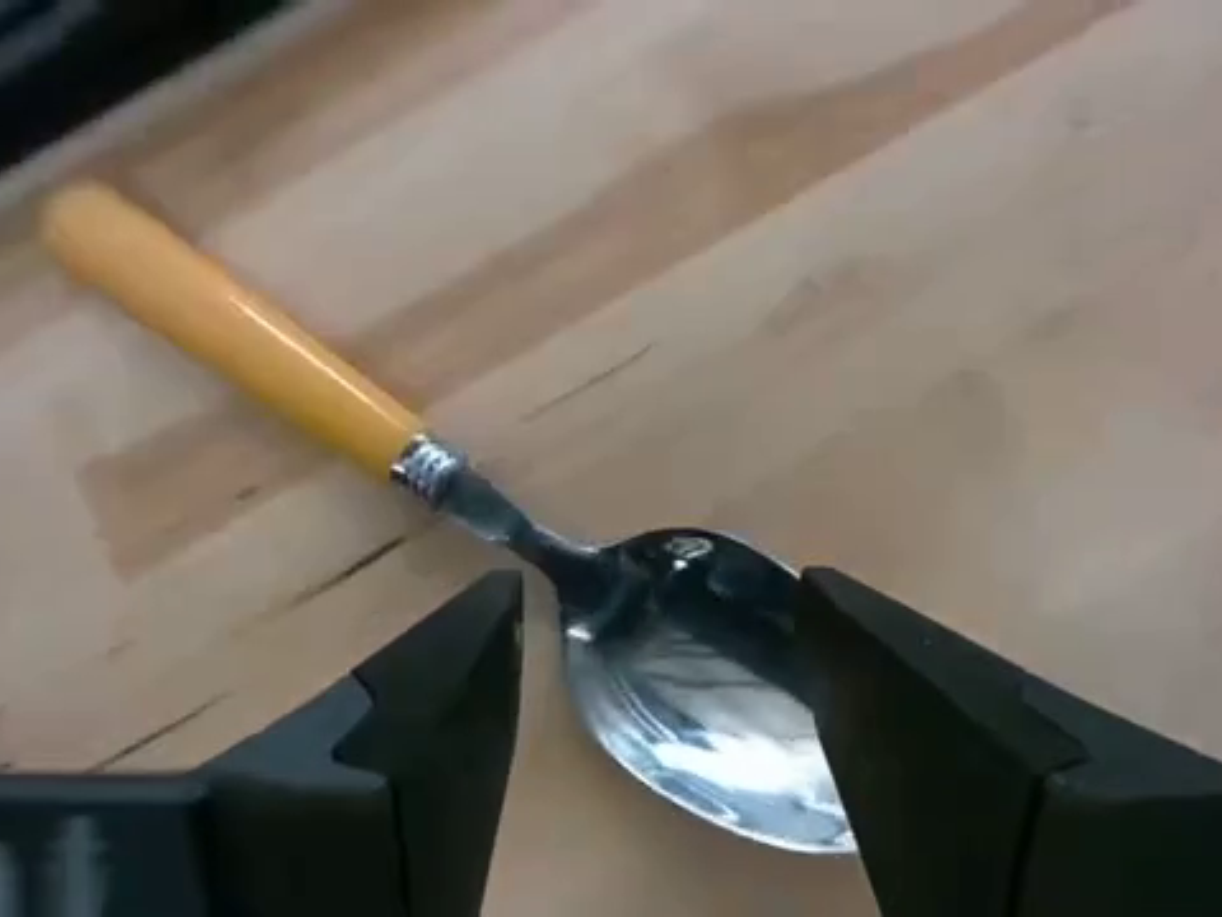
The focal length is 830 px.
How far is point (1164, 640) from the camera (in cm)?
12.9
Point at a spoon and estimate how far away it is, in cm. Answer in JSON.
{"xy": [673, 597], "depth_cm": 13.2}
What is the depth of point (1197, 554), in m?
0.131
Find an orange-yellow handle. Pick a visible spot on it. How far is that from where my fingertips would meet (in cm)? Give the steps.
Where the fingertips would meet: at (672, 610), depth ≈ 11.0 cm
Orange-yellow handle: at (113, 243), depth ≈ 15.4 cm
Forward = object depth - fingertip depth = 15.4 - 11.0 = 4.4 cm
Right of the fingertips ≈ -10.1 cm
Down from the fingertips ≈ -6.1 cm
Distance = √(forward² + right² + down²) = √(4.4² + (-10.1)² + (-6.1)²) = 12.6 cm
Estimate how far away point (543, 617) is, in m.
0.140
